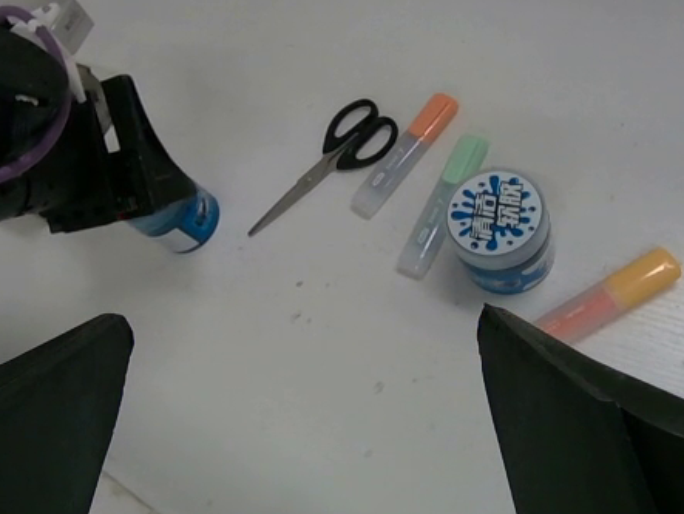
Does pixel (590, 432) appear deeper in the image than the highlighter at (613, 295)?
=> no
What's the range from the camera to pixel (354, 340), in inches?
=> Pixel (354, 340) sits about 18.1 in away.
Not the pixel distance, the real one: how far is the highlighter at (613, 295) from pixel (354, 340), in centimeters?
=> Estimated: 18.1 cm.
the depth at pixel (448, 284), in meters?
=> 0.449 m, roughly.
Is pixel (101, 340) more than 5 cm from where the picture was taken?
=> yes
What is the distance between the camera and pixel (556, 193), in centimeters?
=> Depth: 44.4 cm.
